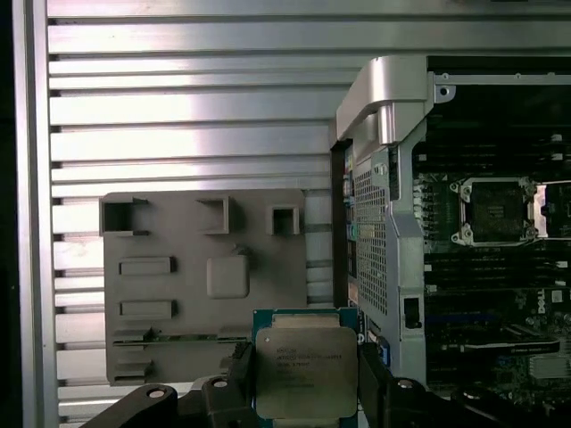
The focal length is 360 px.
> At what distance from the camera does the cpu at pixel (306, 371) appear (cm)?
14.7 centimetres.
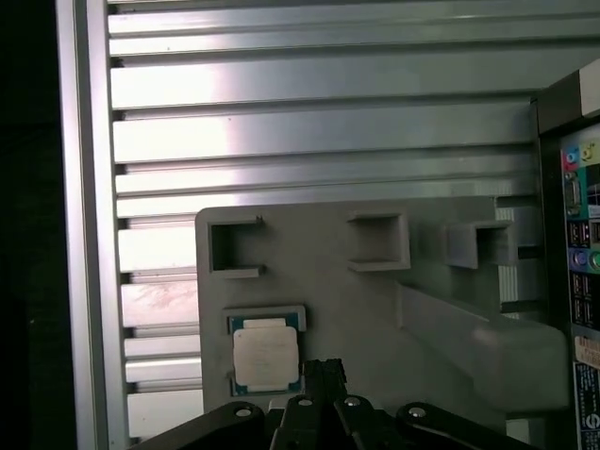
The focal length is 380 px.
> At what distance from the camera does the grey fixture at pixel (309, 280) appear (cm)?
26.7 centimetres.
